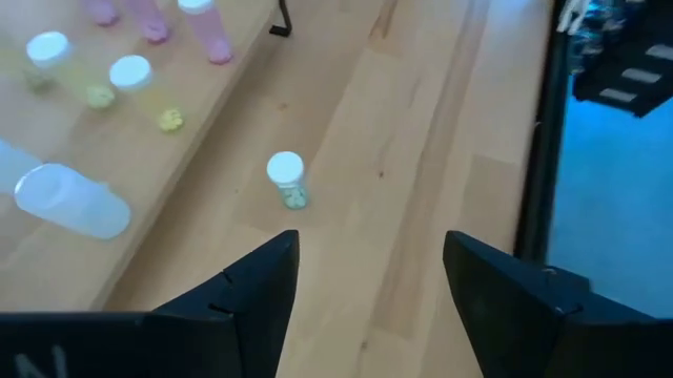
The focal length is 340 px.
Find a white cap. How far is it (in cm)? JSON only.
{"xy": [131, 68], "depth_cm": 23.0}
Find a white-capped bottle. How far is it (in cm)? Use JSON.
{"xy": [284, 167], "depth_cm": 25.1}
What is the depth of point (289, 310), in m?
0.10
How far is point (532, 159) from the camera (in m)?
0.33
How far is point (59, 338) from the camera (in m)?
0.04
